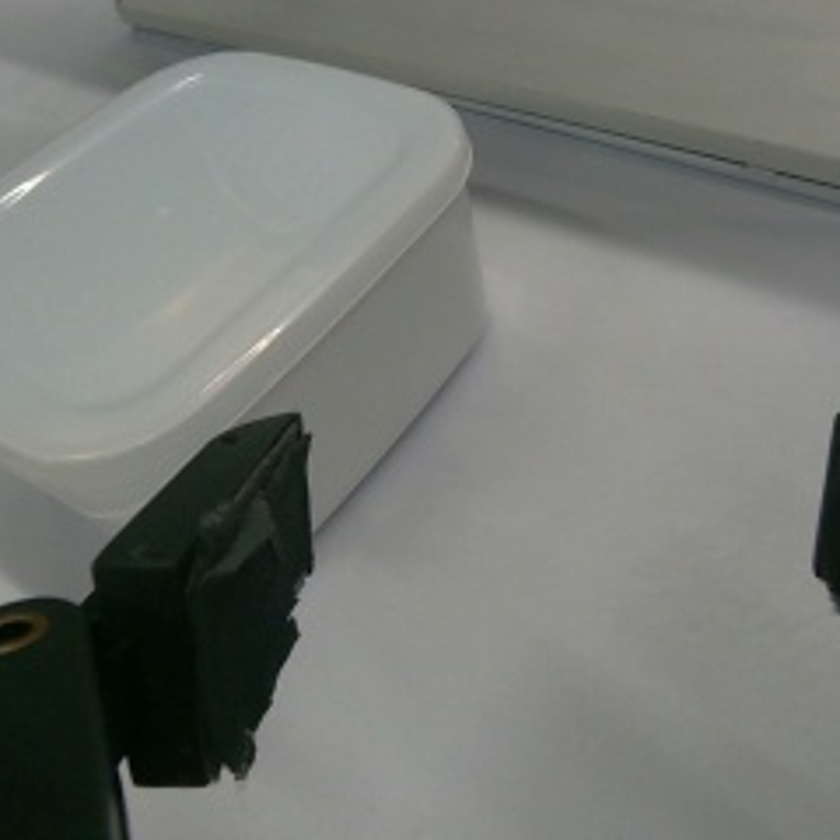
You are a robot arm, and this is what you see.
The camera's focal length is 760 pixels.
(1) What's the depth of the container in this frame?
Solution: Around 0.160 meters
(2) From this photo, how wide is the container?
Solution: Around 0.123 meters
